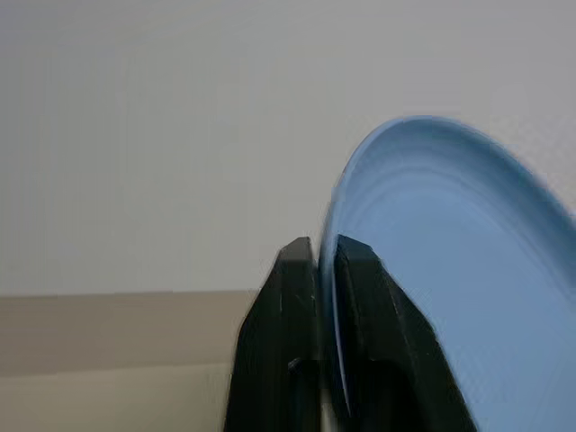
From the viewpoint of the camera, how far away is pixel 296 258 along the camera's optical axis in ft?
0.255

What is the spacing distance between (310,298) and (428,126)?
4.75 inches

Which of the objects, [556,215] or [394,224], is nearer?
[394,224]

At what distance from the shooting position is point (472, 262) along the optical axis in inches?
6.53

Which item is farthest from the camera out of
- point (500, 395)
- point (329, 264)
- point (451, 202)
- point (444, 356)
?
point (451, 202)

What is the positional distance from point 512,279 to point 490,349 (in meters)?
0.056

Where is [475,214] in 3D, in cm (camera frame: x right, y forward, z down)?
(9.6, 17.9, -0.1)

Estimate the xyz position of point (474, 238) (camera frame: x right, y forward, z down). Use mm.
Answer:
(92, 173, 11)

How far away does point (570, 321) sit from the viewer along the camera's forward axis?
0.596ft

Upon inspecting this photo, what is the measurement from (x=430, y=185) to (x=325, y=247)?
3.64 inches

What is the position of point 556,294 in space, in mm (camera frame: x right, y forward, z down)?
(144, 187, 42)

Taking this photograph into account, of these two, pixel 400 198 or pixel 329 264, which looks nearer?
pixel 329 264

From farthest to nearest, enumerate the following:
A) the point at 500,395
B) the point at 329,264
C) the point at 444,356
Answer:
the point at 500,395, the point at 329,264, the point at 444,356

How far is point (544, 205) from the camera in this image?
0.188 metres

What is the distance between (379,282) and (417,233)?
3.18 inches

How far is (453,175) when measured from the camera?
0.564 feet

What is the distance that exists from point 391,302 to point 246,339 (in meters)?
0.029

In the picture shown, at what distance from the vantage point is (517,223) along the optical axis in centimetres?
19.1

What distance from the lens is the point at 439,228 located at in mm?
157

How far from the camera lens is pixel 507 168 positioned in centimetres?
18.3

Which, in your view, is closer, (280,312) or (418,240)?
(280,312)

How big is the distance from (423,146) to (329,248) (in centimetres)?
9.4

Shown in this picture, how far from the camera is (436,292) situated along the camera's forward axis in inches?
5.43
